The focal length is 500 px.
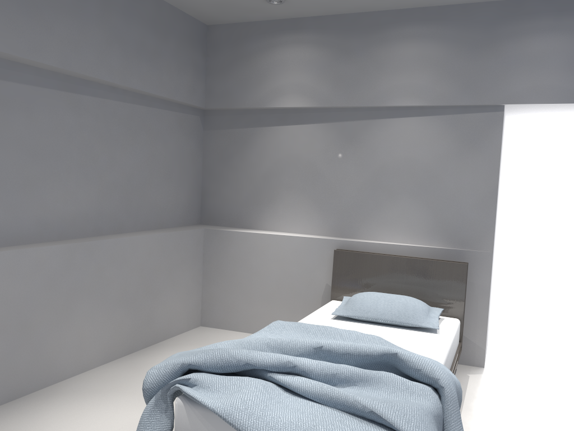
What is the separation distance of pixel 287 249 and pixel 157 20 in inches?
83.4

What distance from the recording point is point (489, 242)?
377 cm

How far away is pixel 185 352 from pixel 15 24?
2.04 meters

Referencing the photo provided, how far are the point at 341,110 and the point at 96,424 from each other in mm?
2925

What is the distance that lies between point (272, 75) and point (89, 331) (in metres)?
2.54

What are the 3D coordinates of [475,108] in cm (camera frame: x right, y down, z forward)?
(143, -81, 377)

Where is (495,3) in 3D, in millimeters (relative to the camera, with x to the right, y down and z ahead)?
(1527, -1555, 3644)

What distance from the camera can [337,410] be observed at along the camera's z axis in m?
2.02

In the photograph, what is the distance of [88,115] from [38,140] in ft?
1.49

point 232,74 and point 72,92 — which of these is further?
point 232,74

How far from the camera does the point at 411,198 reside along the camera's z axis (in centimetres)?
399

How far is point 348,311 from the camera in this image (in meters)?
3.45

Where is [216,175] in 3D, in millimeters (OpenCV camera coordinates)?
(-676, -382, 4738)

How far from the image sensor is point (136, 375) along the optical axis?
11.1 feet

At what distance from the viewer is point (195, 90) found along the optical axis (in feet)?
14.6

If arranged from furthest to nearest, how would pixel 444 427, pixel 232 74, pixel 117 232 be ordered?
pixel 232 74 > pixel 117 232 > pixel 444 427

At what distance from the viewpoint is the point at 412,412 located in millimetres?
1936

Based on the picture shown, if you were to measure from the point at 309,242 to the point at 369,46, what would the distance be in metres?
1.66

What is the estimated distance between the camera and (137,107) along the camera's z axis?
12.9 feet

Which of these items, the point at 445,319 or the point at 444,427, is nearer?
the point at 444,427

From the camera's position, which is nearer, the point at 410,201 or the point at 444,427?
the point at 444,427

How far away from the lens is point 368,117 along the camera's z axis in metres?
4.11

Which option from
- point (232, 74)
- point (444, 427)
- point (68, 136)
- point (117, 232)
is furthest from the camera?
point (232, 74)
